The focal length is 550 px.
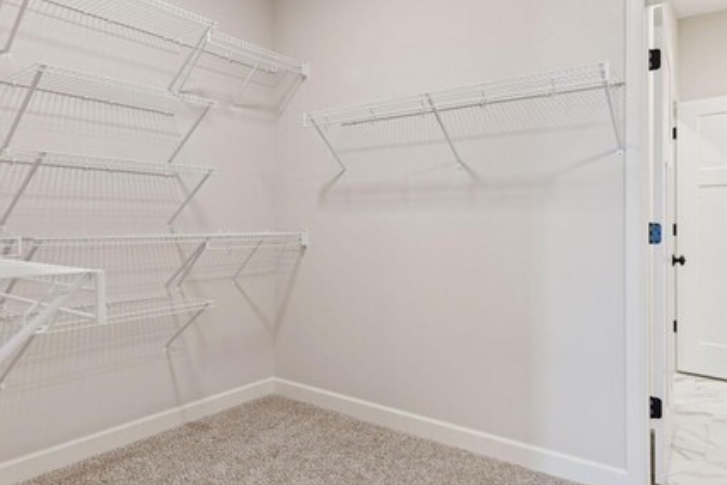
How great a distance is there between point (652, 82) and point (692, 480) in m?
1.59

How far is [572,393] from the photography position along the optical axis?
214cm

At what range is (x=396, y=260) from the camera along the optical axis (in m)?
2.70

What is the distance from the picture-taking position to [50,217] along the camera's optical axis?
2336 mm

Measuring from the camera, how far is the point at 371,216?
280cm

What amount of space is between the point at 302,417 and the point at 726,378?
107 inches

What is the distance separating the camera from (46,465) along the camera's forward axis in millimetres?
2326

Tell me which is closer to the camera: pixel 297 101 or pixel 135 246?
pixel 135 246

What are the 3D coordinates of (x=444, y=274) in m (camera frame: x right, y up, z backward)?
(0.38, -0.15, -2.52)

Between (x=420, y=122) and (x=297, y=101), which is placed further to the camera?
(x=297, y=101)

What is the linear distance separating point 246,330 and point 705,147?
10.3ft

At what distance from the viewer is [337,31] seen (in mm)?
2920

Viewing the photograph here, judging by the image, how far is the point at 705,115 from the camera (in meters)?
3.47

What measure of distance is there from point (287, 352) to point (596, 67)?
7.28 feet

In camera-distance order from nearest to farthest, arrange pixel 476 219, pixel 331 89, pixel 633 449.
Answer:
1. pixel 633 449
2. pixel 476 219
3. pixel 331 89

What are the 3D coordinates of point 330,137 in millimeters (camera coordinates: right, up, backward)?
(-172, 566, -2958)

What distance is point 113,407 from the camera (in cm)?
257

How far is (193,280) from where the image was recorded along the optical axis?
2859mm

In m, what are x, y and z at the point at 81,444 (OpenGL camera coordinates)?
(-1.19, -0.86, -2.43)

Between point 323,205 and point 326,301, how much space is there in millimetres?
525

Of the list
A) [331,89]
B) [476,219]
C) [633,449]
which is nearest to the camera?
[633,449]

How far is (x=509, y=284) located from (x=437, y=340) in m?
0.47

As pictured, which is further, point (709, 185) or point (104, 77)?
point (709, 185)
